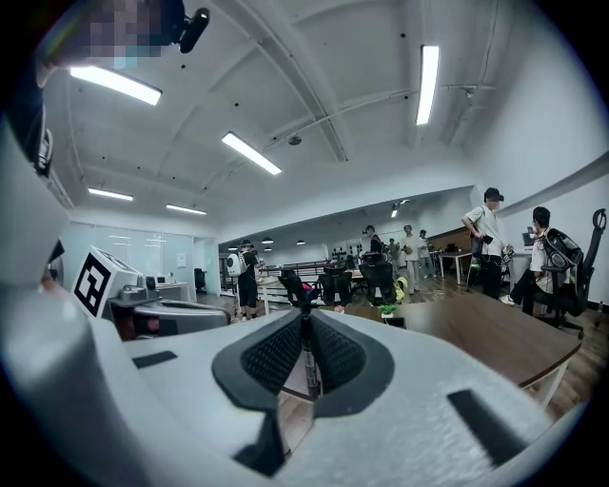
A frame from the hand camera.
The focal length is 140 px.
In the depth comparison of the spot at (272,152) and the pen holder seen at (396,321), the closer one is the pen holder seen at (396,321).
The segment joining the spot at (335,137) and the pen holder seen at (396,321) has a length of 3.07 m.
The picture puts the spot at (384,157) at a depth of 2.75 m.
The spot at (335,137) and the spot at (315,161) differ in depth, and the closer of them is the spot at (335,137).
Looking at the spot at (310,109) and the spot at (379,199), what sits nearer the lens is the spot at (310,109).
